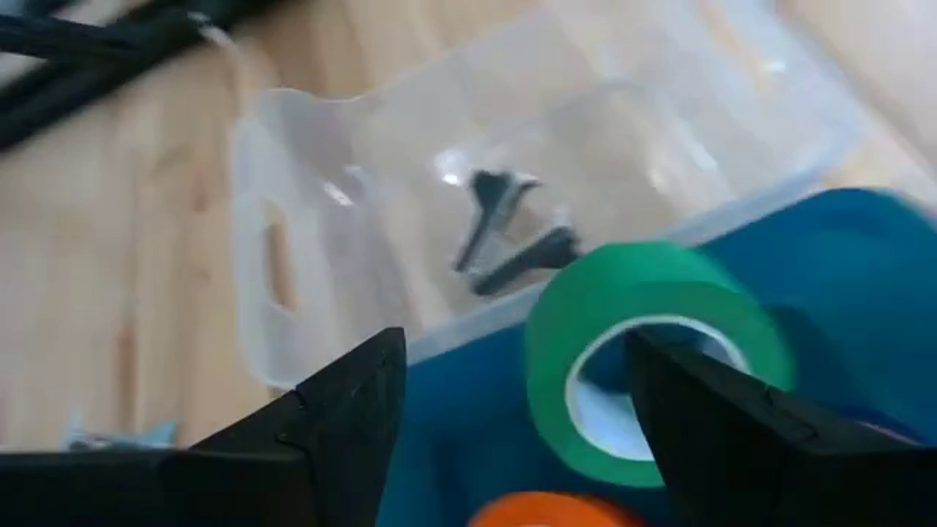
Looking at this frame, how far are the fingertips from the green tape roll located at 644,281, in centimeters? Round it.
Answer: 3 cm
